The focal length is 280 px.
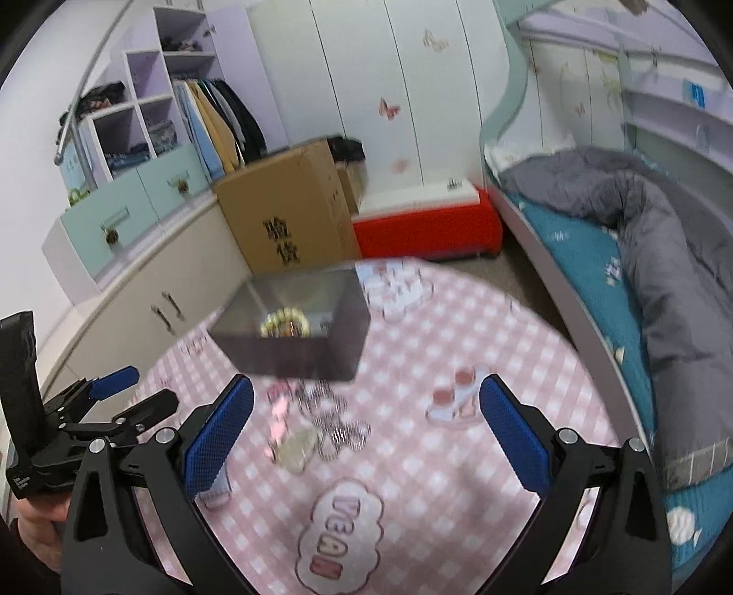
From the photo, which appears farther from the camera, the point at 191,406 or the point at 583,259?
the point at 583,259

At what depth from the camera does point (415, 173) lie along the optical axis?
1.557 meters

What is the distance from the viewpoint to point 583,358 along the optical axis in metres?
0.600

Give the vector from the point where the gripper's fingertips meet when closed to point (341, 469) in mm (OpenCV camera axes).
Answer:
(-20, 95, 59)

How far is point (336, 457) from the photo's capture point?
19.7 cm

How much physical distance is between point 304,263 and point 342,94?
3.306 feet

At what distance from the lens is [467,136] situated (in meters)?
1.364

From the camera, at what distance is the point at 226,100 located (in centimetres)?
107.8

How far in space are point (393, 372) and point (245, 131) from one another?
154.1 cm

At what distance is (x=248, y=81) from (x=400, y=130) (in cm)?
94.6

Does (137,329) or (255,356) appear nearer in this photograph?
(255,356)

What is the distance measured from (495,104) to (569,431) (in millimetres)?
1745

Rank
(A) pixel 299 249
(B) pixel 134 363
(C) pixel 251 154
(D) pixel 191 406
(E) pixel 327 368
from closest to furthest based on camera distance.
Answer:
(E) pixel 327 368 < (D) pixel 191 406 < (B) pixel 134 363 < (A) pixel 299 249 < (C) pixel 251 154

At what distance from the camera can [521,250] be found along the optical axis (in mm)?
1484

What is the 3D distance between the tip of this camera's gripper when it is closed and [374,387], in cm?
12.2

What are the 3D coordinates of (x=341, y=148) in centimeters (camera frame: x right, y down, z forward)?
(-12.0, -74.2, 126.0)

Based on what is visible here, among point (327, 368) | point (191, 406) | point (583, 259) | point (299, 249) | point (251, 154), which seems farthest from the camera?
point (251, 154)

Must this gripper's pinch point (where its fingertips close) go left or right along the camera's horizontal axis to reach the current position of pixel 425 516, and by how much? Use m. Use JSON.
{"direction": "right", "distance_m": 0.039}

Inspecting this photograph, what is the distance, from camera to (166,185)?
2.812ft

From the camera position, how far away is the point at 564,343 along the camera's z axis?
8.55 inches

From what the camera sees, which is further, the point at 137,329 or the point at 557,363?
the point at 137,329

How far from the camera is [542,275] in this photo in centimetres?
89.0

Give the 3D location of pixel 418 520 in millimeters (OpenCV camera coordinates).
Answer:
(36, 149, 144)

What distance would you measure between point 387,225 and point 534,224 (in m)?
0.729

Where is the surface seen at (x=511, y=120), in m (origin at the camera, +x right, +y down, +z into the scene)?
(0.840, -1.023, 1.230)

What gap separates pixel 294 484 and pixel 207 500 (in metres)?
0.092

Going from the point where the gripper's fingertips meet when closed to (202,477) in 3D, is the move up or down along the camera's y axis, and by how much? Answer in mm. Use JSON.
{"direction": "down", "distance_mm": 16}
